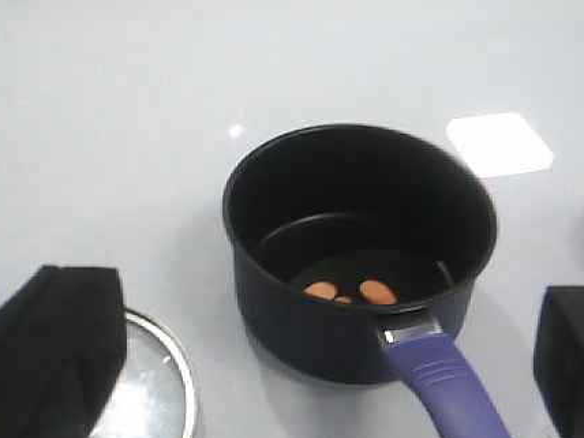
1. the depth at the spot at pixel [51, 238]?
0.506 meters
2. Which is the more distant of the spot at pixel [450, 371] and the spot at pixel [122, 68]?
the spot at pixel [122, 68]
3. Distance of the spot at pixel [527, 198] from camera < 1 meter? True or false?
true
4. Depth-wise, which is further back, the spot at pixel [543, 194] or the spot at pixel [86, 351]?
the spot at pixel [543, 194]
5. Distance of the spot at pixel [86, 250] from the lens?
0.497 meters
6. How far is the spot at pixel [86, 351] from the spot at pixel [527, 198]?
0.505 meters
